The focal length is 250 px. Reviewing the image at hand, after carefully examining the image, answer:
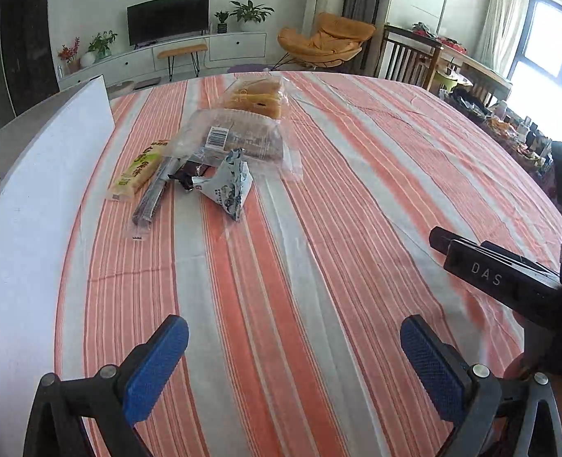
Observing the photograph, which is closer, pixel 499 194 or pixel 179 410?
pixel 179 410

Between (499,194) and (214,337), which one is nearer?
(214,337)

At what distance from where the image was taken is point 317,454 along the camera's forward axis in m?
0.102

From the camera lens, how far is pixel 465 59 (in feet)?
4.224

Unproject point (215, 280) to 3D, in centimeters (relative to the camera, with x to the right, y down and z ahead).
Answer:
(-4.8, 3.8, 17.6)

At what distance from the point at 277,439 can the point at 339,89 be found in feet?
1.860

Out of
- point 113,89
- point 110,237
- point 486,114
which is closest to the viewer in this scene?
point 110,237

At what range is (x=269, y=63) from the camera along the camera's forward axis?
2.360 meters

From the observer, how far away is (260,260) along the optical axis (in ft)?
0.625

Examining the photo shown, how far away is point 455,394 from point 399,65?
97.45 inches

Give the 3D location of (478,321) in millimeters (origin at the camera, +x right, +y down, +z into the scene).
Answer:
(171, 78, 158)

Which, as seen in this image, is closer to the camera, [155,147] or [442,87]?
[155,147]

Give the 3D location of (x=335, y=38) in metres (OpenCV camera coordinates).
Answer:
(0.458, -1.712, 1.741)

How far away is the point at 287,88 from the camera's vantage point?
44.5 centimetres

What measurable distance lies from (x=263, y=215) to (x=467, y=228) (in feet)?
0.747

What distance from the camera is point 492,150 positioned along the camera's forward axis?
0.403m

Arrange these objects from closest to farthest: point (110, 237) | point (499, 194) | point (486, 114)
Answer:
point (110, 237) < point (499, 194) < point (486, 114)

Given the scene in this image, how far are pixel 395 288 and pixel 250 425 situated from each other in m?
0.144

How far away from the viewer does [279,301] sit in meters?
0.169

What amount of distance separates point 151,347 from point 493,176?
1.666ft

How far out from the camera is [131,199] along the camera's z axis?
0.227 metres

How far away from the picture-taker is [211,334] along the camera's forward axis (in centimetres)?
15.1

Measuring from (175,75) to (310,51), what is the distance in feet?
4.731
